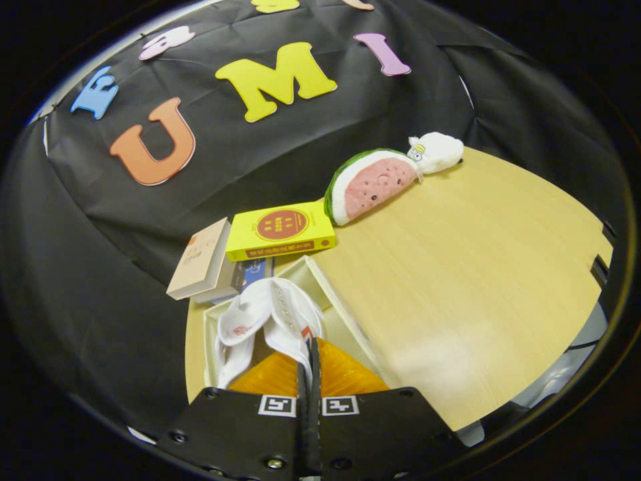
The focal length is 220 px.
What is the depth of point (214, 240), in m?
0.548
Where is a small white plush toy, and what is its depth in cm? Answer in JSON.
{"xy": [435, 152], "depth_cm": 49.4}
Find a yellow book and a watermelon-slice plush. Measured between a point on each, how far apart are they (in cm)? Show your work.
Yellow book: at (287, 229), depth ≈ 52.7 cm
Watermelon-slice plush: at (379, 172), depth ≈ 49.5 cm
Gap in the image plane ≈ 28.1 cm
Depth gap = 52.7 − 49.5 = 3.2 cm
Total distance = √(gap in the image plane² + depth gap²) = √(28.1² + 3.2²) = 28.3 cm
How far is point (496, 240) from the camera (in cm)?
33.1
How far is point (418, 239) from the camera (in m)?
0.435
